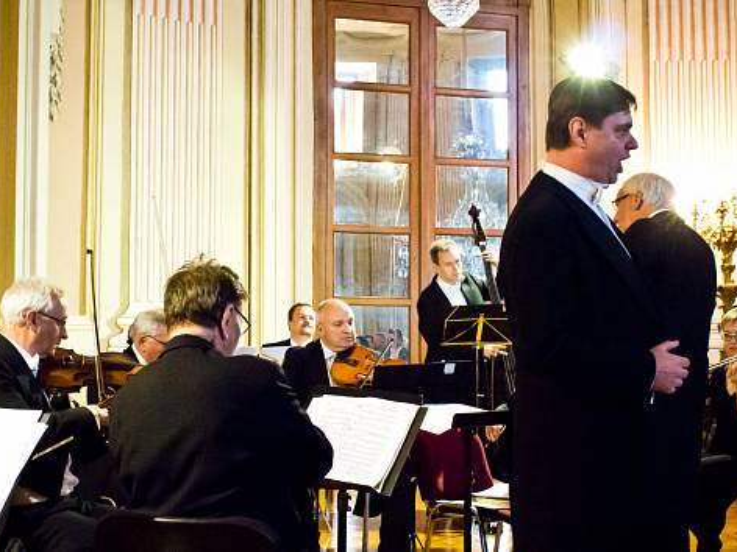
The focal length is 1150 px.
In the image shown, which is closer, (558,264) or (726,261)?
(558,264)

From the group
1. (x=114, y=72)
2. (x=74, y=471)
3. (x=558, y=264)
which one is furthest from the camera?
(x=114, y=72)

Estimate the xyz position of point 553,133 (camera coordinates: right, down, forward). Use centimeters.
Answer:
(43, -33, 271)

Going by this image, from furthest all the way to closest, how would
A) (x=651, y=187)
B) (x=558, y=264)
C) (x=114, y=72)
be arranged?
(x=114, y=72), (x=651, y=187), (x=558, y=264)

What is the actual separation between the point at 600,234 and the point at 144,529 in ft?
3.91

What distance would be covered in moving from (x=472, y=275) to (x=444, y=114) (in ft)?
4.88

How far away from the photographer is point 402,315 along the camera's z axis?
8469 mm

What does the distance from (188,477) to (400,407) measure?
91 centimetres

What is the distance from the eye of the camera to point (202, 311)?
2717 millimetres

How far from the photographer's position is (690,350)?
3.09m

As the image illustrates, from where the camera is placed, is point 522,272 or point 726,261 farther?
point 726,261

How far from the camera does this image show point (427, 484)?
15.3 ft

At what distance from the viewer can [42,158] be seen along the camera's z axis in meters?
6.61

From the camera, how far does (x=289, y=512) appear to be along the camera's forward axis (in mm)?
2721

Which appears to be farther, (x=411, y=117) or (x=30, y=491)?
(x=411, y=117)

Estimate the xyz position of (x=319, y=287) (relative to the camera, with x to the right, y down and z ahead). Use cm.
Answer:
(-36, 8, 829)

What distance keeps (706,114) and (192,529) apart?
723 cm

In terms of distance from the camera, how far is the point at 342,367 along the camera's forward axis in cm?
552

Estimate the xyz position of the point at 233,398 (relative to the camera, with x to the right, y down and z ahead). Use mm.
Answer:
(-301, 273, 2547)

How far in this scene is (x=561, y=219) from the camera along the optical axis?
2.57m

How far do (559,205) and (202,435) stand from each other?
0.95m

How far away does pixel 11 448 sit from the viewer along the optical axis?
3068 millimetres

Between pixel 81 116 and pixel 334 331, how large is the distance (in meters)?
2.54
